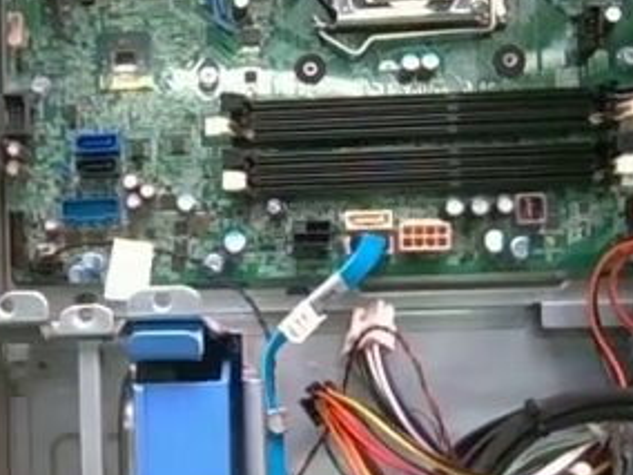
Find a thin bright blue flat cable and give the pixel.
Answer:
(277, 464)

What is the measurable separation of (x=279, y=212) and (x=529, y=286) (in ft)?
0.341

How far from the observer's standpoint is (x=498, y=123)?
0.355 meters

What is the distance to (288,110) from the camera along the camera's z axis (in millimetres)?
351

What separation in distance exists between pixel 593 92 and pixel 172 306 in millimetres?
218

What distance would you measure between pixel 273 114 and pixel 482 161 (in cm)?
8.2

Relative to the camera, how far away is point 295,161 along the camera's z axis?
0.350 m

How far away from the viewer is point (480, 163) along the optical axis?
35.4 centimetres

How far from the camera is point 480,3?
364 mm

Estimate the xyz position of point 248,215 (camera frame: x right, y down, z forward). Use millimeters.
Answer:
(-27, -9, 351)

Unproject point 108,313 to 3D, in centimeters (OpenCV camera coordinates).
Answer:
(-4.8, 1.7, 20.1)

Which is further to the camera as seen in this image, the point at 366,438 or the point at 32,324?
the point at 366,438

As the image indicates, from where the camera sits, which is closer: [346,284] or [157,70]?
[346,284]

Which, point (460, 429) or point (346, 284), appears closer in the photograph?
point (346, 284)

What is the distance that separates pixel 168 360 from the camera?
204 millimetres

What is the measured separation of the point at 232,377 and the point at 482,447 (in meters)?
0.131

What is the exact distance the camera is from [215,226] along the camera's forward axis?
0.350m

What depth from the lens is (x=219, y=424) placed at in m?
0.201
